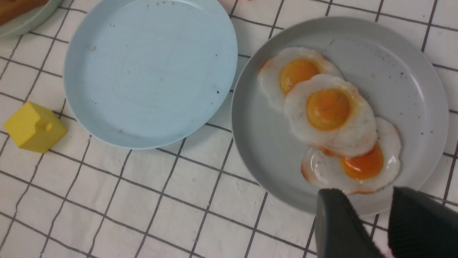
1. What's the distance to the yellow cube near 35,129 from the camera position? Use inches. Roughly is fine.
The yellow cube near 35,129 sits about 13 inches away.
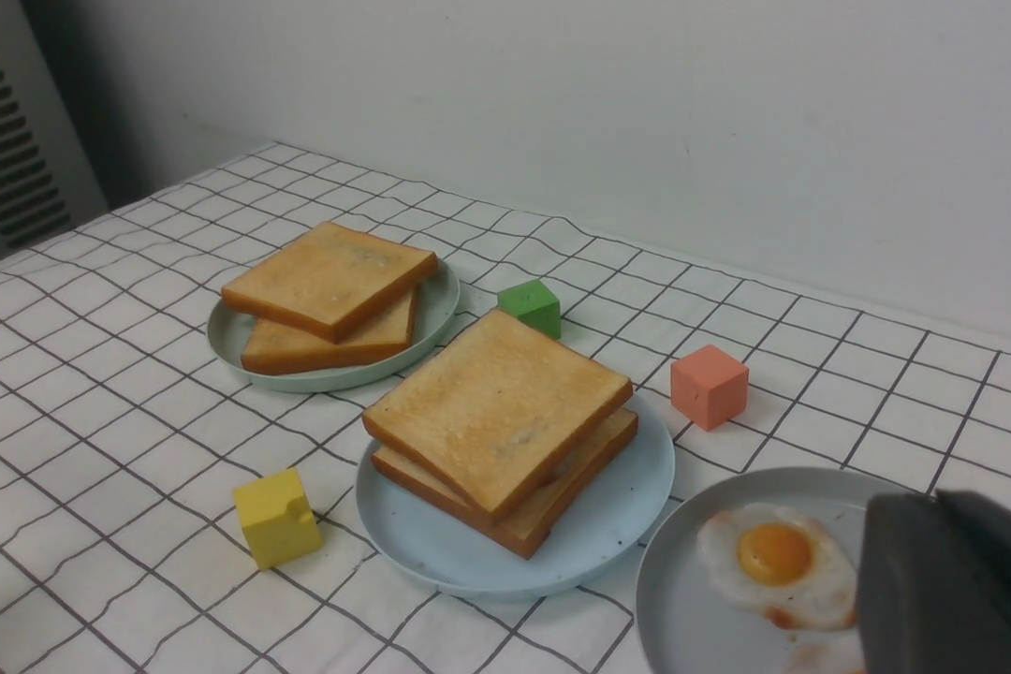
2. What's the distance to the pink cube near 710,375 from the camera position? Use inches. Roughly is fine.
The pink cube near 710,375 sits about 21 inches away.
